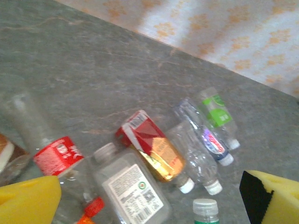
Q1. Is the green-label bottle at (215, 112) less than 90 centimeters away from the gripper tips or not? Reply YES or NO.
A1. YES

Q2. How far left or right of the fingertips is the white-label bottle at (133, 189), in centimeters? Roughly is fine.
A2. My estimate is 3 centimeters left.

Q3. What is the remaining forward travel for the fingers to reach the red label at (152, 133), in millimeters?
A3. 220 millimeters from the fingertips.

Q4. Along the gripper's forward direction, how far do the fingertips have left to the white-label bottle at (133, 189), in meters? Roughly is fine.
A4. That'd be 0.15 meters.

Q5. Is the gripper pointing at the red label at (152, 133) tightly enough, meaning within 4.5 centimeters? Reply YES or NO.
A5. NO

